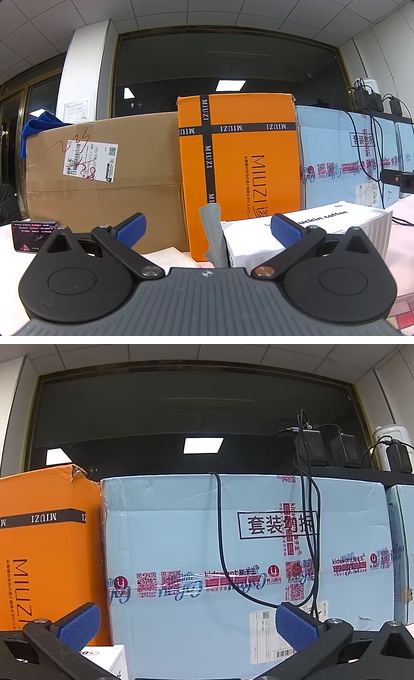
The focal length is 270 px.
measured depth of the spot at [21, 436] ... 178.5 cm
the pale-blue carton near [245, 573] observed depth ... 34.5 cm
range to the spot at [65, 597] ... 26.5 cm
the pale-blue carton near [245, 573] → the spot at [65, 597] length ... 22.4 cm
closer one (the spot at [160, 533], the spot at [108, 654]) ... The spot at [108, 654]
